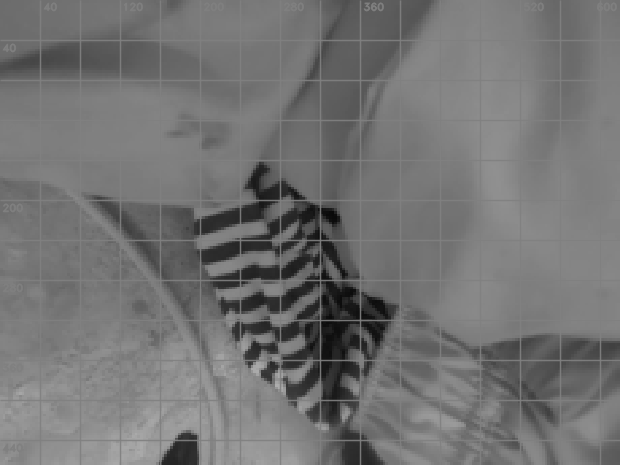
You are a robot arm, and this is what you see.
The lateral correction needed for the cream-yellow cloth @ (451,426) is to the right.
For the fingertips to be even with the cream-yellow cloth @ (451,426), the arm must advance 0.8 inches.
